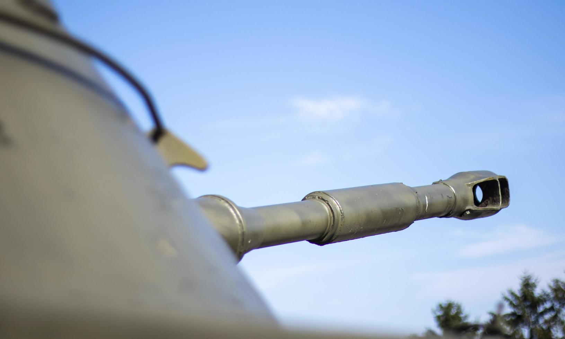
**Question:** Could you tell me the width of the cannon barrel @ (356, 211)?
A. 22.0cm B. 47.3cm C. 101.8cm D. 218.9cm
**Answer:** A. 22.0cm

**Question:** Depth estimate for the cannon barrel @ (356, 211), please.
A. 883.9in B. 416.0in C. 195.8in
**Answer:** C. 195.8in

